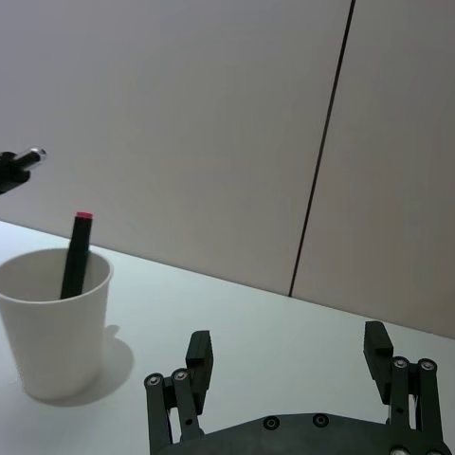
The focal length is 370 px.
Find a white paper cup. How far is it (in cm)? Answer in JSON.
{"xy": [55, 334], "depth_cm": 29.4}
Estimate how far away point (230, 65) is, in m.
0.444
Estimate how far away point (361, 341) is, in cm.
48.4
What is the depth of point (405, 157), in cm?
44.3
